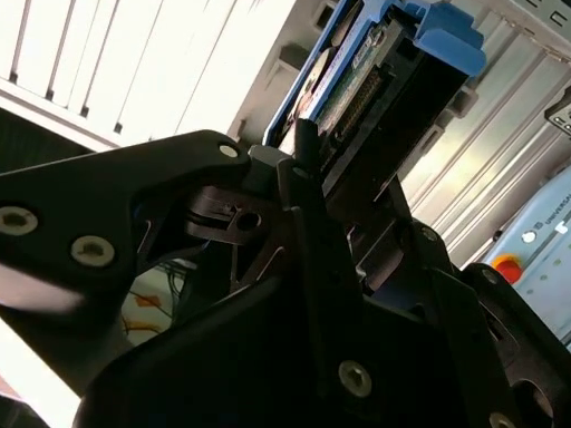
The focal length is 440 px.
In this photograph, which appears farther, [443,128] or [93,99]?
[93,99]

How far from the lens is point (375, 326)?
83mm

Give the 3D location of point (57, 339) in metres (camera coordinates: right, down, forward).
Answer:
(-0.035, 0.019, 0.070)

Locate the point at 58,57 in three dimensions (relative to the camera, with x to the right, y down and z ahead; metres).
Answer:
(-0.242, -0.167, 0.473)

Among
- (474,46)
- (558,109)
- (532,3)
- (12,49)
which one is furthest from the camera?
(12,49)

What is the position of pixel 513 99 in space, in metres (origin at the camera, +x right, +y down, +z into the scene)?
(0.249, -0.124, 0.462)

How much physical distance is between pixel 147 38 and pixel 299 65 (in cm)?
16.3

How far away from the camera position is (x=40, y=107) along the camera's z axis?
0.504m

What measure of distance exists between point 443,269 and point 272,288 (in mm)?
51

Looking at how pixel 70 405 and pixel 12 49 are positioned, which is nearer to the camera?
pixel 70 405

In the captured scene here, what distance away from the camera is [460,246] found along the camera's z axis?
57.7cm

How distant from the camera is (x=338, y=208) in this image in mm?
137

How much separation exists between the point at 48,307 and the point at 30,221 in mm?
14

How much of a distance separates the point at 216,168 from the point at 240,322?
0.041m

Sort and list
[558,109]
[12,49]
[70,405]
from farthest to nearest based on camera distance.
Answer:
[12,49], [558,109], [70,405]

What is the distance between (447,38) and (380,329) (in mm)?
76

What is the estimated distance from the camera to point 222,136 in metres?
0.115

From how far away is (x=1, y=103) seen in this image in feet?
1.655

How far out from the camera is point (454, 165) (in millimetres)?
511

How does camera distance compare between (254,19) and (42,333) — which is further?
(254,19)

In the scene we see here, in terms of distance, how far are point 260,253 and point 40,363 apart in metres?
0.053

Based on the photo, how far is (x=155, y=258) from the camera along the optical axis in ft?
0.329

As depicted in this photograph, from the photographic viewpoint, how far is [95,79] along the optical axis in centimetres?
48.5
